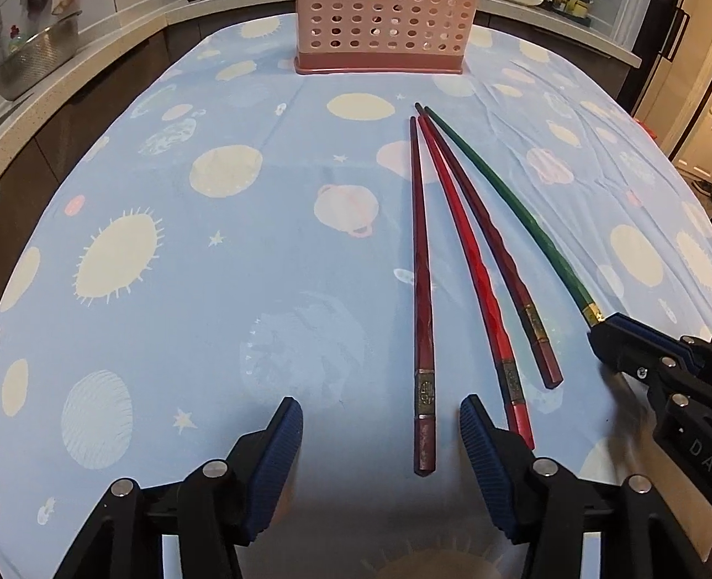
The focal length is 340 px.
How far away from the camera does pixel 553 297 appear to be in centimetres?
15.3

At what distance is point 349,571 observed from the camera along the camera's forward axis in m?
0.09

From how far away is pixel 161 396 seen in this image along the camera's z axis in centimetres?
12.1

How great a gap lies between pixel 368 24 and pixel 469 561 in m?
0.39

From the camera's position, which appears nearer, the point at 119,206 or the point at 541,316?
the point at 541,316

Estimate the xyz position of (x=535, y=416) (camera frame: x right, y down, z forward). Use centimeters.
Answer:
(7.4, 5.2, 11.9)

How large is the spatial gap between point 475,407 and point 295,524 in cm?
7.6

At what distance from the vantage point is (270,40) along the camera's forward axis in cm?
37.0

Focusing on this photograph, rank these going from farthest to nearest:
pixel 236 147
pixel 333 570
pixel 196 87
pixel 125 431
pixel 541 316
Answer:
pixel 196 87 > pixel 236 147 > pixel 541 316 > pixel 125 431 > pixel 333 570

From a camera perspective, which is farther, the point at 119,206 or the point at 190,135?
the point at 190,135

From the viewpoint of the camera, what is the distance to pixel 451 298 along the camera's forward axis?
0.15 meters

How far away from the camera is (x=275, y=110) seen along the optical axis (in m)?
0.24

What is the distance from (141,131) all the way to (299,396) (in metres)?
0.28

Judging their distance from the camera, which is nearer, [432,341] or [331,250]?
[432,341]

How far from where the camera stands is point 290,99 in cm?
25.4

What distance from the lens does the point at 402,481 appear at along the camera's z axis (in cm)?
10.7

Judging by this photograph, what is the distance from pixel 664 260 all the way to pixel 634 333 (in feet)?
0.43

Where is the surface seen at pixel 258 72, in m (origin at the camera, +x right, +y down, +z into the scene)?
(-0.105, -0.229, 0.295)

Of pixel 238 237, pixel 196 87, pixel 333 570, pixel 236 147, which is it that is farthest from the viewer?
pixel 196 87

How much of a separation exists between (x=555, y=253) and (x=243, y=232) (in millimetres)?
170

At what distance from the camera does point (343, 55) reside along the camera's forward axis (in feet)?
0.92

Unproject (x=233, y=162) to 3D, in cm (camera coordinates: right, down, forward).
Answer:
(-8.1, -8.3, 20.3)

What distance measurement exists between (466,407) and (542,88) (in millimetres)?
416
